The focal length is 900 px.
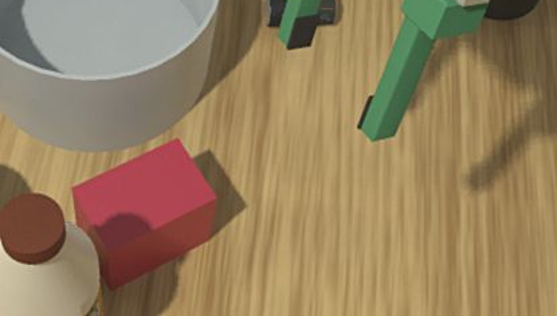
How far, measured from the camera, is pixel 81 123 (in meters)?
0.583

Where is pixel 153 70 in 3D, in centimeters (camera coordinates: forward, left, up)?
(55.1, 7.7, 5.4)

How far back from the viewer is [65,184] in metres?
0.606

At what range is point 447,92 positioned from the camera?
0.687 m

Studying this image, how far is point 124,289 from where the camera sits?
577 millimetres

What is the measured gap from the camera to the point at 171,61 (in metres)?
0.556

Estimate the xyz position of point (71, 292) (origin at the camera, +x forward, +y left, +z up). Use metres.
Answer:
(0.431, 0.100, -0.065)

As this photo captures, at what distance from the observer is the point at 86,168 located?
61.4cm

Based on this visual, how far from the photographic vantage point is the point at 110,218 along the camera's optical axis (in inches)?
20.82

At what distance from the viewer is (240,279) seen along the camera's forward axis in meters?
0.592

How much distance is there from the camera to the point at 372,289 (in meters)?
0.601

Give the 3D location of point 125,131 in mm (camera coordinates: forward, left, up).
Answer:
(603, 103, 18)
